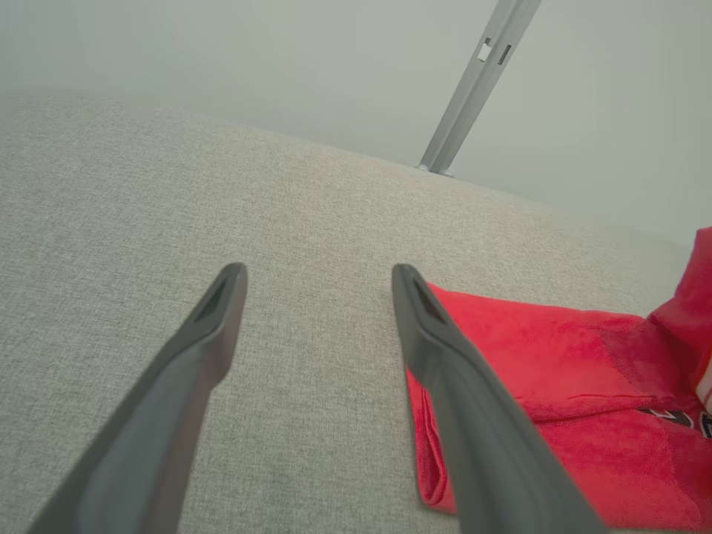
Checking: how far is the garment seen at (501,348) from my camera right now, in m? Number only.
0.261
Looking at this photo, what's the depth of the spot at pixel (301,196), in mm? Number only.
326
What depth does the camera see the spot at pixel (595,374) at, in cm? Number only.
27.2
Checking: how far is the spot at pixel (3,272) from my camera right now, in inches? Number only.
7.2
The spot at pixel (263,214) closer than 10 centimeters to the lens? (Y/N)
N
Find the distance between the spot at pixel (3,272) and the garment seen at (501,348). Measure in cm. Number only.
31.9
